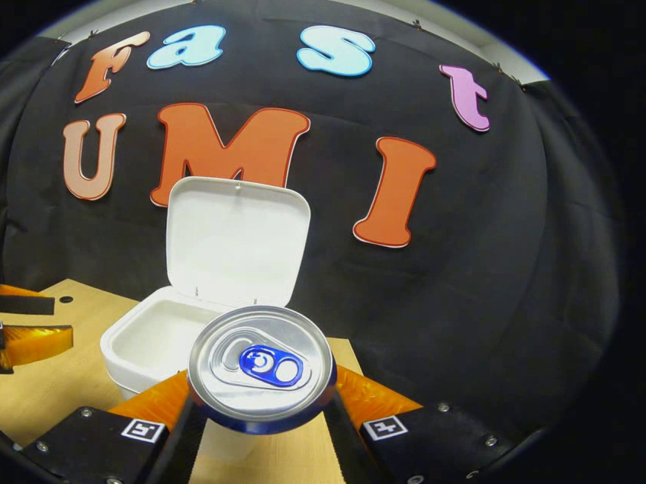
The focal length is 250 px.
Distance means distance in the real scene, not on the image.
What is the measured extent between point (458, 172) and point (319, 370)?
590 mm

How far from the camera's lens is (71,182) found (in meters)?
0.390

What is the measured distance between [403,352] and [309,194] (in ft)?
1.898

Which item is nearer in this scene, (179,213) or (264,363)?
(264,363)

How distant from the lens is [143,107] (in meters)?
0.371

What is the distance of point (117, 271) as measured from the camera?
0.510m

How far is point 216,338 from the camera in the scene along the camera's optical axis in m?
0.088

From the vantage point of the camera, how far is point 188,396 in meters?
0.081

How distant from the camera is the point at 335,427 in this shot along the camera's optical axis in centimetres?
8.0

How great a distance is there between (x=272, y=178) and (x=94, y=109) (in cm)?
56.0

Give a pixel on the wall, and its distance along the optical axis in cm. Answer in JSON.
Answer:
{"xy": [457, 299], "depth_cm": 61.5}

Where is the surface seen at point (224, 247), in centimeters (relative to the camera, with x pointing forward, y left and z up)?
(28.6, 12.1, -0.7)

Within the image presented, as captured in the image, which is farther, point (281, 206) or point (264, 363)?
point (281, 206)

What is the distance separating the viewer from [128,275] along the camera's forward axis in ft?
1.706

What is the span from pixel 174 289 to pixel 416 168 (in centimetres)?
53.5

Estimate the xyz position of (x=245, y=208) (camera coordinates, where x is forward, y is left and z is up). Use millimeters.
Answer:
(276, 90, 46)

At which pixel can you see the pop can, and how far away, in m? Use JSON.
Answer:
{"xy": [261, 368], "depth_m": 0.083}

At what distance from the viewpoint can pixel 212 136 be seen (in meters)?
0.422

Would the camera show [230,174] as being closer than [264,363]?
No
